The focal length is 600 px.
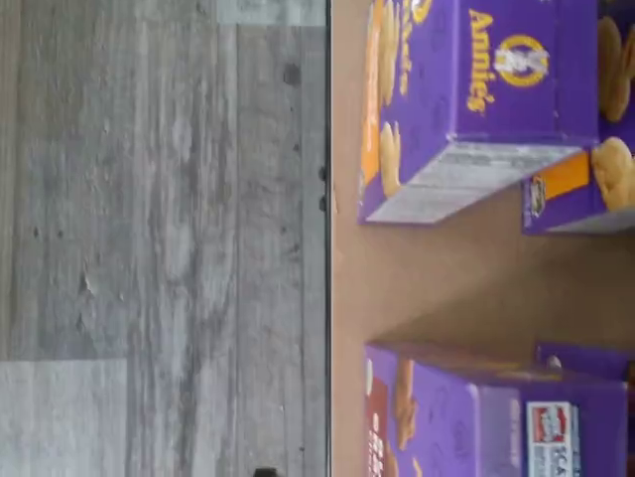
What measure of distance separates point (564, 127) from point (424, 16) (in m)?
0.07

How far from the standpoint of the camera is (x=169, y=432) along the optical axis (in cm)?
42.1

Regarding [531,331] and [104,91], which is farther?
[104,91]

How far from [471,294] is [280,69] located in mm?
221

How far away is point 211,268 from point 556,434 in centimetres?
30.5

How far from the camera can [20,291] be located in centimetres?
42.1

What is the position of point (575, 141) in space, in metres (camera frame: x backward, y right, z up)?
(-0.183, 0.076, 0.033)

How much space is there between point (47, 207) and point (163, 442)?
185 mm

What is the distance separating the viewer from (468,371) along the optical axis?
0.674ft

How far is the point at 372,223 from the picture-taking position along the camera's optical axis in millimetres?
367

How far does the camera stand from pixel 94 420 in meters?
0.42

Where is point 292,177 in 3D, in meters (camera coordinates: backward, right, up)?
(-0.446, -0.025, 0.054)

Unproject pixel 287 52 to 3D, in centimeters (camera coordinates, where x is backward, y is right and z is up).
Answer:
(-45.4, -2.9, 14.9)

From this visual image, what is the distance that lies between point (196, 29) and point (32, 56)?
12.0cm

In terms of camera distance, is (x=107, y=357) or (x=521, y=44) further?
(x=107, y=357)

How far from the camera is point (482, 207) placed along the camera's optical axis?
0.38 meters

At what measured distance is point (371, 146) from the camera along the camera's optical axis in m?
0.32

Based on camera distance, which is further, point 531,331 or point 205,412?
point 205,412

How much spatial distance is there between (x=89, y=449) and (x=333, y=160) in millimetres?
259

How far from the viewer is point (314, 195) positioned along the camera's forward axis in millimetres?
446

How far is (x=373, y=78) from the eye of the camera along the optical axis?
1.054 ft

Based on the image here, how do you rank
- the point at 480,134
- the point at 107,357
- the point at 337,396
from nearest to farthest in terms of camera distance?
the point at 480,134, the point at 337,396, the point at 107,357

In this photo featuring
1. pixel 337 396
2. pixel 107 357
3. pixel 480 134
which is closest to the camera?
pixel 480 134
